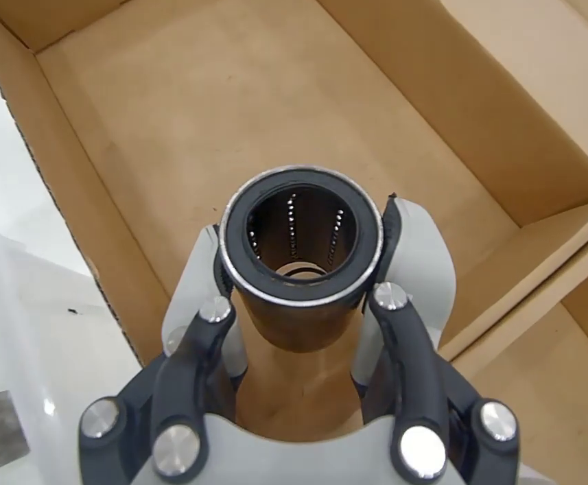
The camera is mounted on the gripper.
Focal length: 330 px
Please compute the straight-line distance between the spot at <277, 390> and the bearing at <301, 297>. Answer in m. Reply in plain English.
Straight-line distance, the spot at <277, 390> to the bearing at <301, 297>: 0.106 meters.
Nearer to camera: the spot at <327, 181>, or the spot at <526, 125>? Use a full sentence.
In this photo, of the spot at <327, 181> and the spot at <526, 125>, the one closer to the camera is the spot at <327, 181>.
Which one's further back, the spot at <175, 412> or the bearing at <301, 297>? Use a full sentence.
Ranking the spot at <175, 412> and the bearing at <301, 297> by depth, the farther comes out as the bearing at <301, 297>.
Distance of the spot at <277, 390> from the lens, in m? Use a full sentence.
The spot at <277, 390> has a depth from the camera of 0.181 meters.
